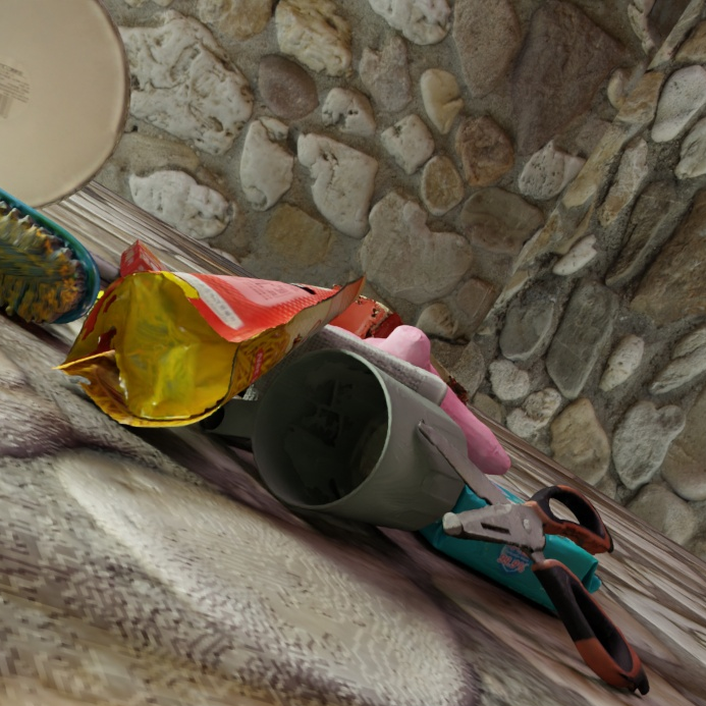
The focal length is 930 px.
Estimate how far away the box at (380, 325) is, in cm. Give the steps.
Endpoints: (332, 320), (469, 400)
Actual size: about 14.9 cm
Size in pixels = sqrt((469 - 332)^2 + (400 - 320)^2) = 159 px
Distance = focal length * actual size / size in pixels = 930 * 14.9 / 159 = 87.2 cm
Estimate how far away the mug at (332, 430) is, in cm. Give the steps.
Endpoints: (262, 394), (457, 512)
Actual size: about 12.8 cm
Size in pixels = sqrt((457 - 262)^2 + (512 - 394)^2) = 228 px
Distance = focal length * actual size / size in pixels = 930 * 12.8 / 228 = 52.2 cm
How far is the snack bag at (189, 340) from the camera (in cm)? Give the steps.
Endpoints: (57, 367), (362, 283)
Actual size: about 17.5 cm
Size in pixels = sqrt((362 - 57)^2 + (367 - 283)^2) = 316 px
Distance = focal length * actual size / size in pixels = 930 * 17.5 / 316 = 51.5 cm
